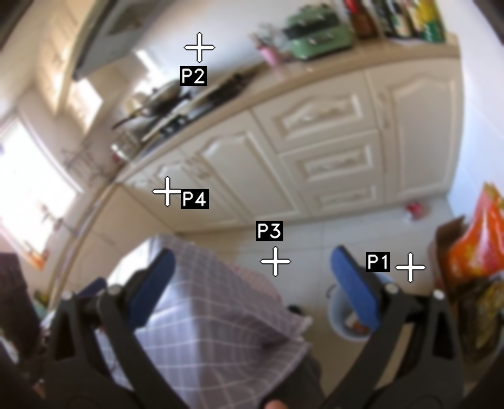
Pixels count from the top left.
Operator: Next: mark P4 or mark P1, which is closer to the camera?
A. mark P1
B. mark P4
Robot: A
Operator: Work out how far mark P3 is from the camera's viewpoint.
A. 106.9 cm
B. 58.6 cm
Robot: A
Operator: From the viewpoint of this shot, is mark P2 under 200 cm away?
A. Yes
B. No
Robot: A
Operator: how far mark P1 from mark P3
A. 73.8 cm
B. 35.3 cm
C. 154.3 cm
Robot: A
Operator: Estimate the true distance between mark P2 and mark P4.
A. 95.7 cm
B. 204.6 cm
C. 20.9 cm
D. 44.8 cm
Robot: A
